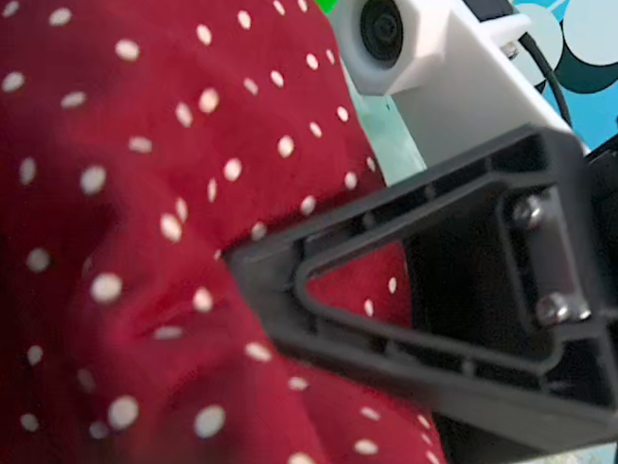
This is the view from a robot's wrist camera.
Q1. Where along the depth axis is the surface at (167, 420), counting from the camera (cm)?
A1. 7.5 centimetres

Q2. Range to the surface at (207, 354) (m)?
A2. 0.081 metres

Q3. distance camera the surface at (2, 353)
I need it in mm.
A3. 101 millimetres

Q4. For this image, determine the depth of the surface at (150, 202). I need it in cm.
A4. 9.2 centimetres

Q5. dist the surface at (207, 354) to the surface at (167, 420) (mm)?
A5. 9 millimetres

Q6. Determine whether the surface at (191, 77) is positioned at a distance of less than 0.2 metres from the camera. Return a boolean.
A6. true

